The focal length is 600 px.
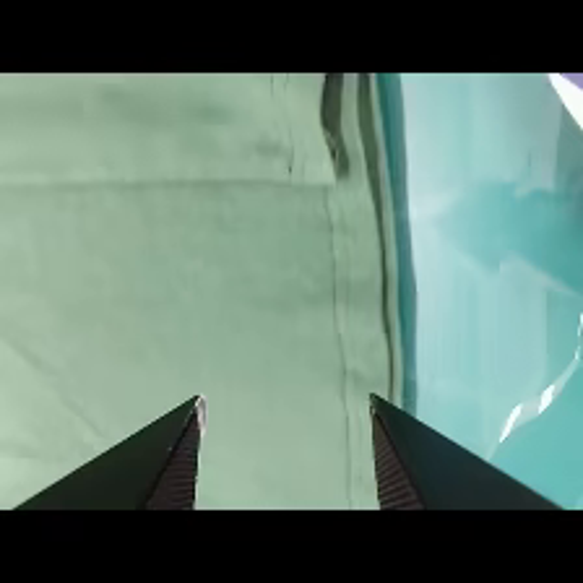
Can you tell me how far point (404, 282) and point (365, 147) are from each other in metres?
0.061

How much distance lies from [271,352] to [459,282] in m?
0.099

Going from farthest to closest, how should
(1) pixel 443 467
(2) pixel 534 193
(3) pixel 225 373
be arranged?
1. (3) pixel 225 373
2. (2) pixel 534 193
3. (1) pixel 443 467

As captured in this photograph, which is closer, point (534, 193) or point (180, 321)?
point (534, 193)

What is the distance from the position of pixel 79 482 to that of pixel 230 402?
21.8 cm

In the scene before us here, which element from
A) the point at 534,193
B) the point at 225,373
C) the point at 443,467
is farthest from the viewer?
the point at 225,373

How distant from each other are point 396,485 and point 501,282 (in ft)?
0.453

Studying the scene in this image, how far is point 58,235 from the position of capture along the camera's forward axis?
0.341 meters

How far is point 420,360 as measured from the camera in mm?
273

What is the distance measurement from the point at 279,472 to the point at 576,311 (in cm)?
17.2

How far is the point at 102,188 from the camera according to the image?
0.316 m

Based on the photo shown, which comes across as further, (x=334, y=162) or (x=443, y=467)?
(x=334, y=162)

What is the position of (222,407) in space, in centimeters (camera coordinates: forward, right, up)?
(33.5, -1.7, -4.7)

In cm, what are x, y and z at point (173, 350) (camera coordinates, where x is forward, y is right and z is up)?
(33.6, -4.5, -1.5)

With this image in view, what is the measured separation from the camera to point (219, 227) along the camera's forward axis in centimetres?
29.3

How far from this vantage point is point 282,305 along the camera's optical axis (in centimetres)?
29.3

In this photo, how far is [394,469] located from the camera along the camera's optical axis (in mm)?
140

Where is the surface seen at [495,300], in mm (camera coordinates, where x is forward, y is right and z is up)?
(249, 101, 10)

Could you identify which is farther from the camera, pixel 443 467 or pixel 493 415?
pixel 493 415

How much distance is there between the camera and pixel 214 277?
12.01 inches

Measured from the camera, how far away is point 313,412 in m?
0.308

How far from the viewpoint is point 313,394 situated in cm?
30.4

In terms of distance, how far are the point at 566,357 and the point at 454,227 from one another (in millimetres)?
70
